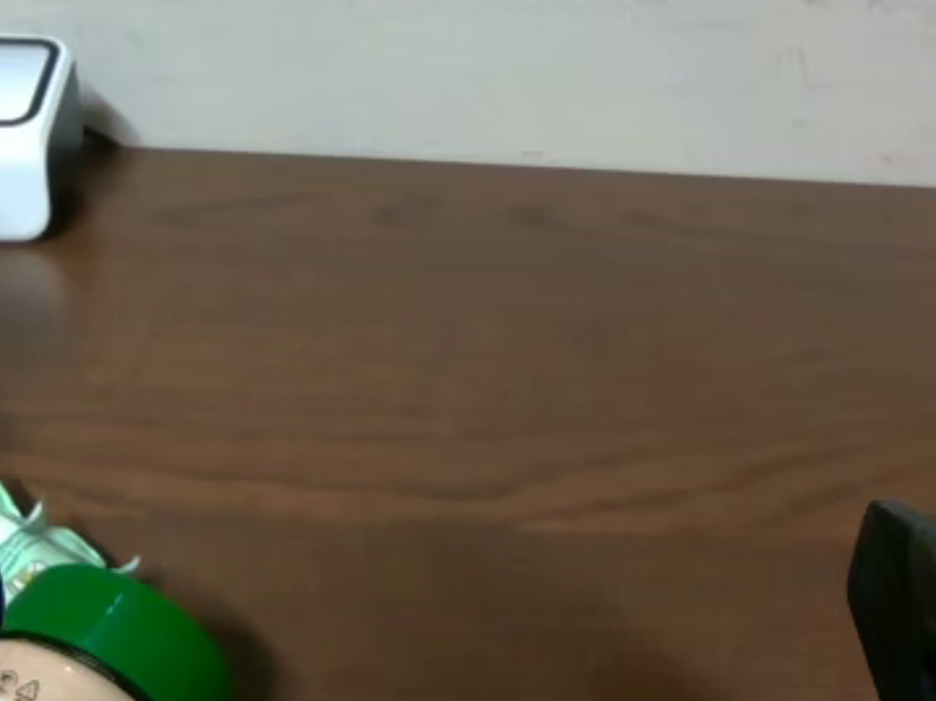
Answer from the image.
Measured left/right from the fingertips, the jar sits 7.0 cm to the left.
Projected onto the approach axis, the distance from the fingertips to the jar comes to 6.8 cm.
Seen from the wrist camera, the jar sits off the gripper axis vertically, at 9.3 cm down.
